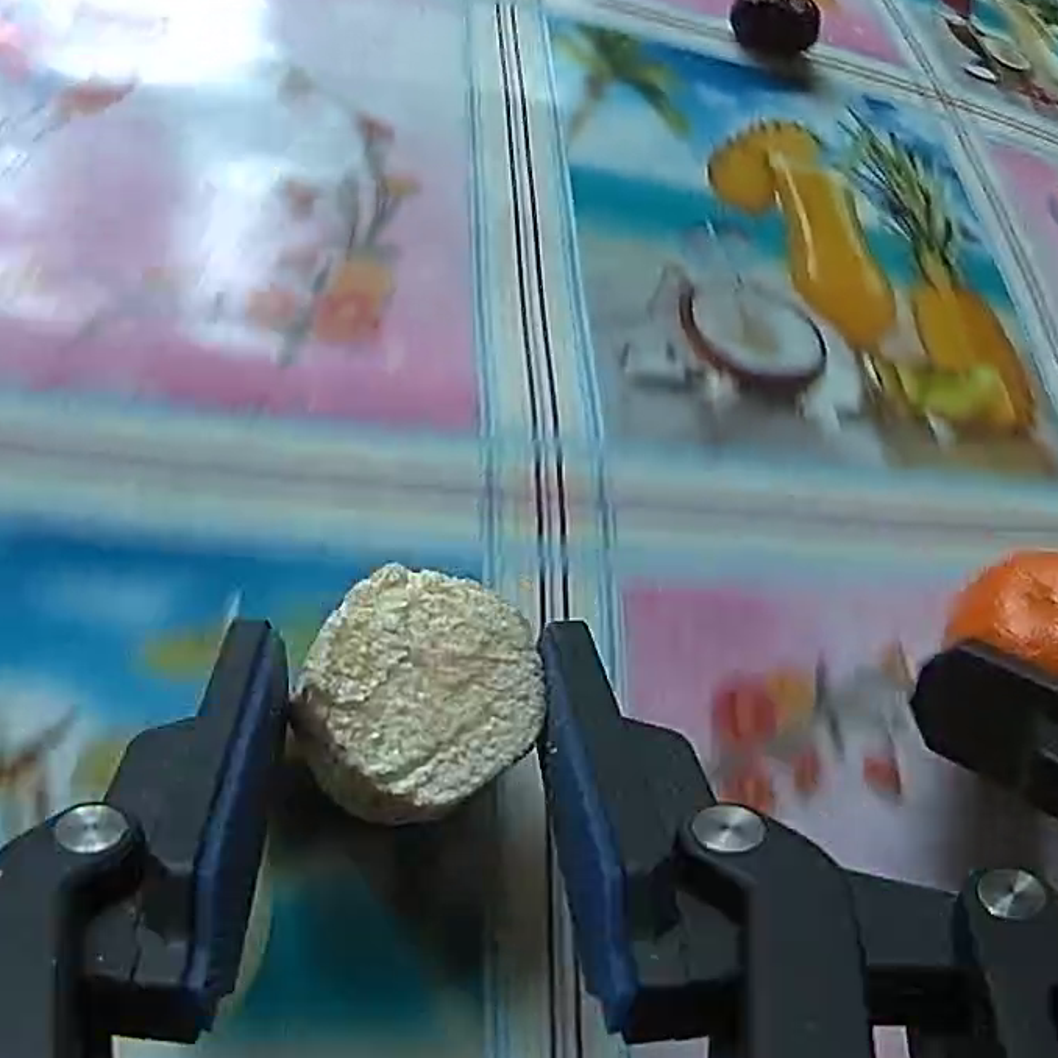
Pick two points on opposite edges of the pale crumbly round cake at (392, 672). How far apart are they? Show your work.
Actual size ~ 2.7 cm
Edges: (331, 611), (498, 778)
Size in pixels = sqrt((498 - 331)**2 + (778 - 611)**2) = 236 px
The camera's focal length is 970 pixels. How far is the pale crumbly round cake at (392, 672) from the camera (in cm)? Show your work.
Depth = focal length * actual size / size in pixels = 970 * 2.7 / 236 = 11.1 cm
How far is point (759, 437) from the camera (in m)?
0.171
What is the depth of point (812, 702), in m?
0.144
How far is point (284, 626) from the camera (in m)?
0.136
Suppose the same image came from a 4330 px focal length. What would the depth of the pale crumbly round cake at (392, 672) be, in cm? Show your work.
Depth = focal length * actual size / size in pixels = 4330 * 2.7 / 236 = 49.5 cm
